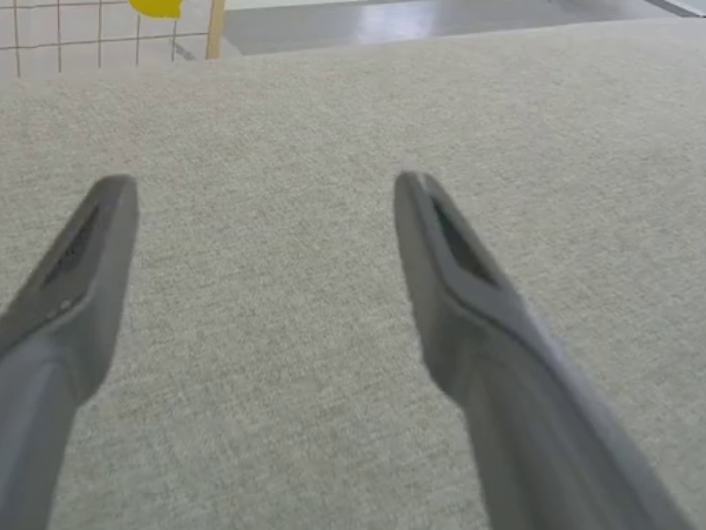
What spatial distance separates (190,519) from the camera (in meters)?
0.15

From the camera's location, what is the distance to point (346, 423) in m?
0.17

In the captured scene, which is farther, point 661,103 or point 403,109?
point 661,103

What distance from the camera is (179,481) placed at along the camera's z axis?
0.15 metres

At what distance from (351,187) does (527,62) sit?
192 mm

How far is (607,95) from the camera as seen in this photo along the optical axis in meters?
0.37

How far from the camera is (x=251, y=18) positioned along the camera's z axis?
42.13 inches

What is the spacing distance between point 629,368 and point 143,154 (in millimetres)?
170

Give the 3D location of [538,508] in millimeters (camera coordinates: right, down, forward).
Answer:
(18, 24, 75)

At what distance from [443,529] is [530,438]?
9.1 cm

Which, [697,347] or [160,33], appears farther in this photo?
[160,33]

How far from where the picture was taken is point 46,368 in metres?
0.08

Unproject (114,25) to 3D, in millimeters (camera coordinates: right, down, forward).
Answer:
(-286, -289, 756)

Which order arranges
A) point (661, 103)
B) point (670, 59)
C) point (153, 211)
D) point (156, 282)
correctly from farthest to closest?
point (670, 59) → point (661, 103) → point (153, 211) → point (156, 282)

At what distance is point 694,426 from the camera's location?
0.671 feet

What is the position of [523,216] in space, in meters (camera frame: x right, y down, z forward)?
(0.061, -0.019, 0.260)

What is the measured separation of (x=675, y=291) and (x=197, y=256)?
158 mm

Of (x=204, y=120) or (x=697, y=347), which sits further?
(x=204, y=120)

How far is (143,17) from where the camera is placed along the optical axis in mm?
770

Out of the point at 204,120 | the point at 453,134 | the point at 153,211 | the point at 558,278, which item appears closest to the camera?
the point at 153,211

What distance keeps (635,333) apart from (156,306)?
14.4 centimetres

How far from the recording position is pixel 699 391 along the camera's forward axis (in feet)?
0.70
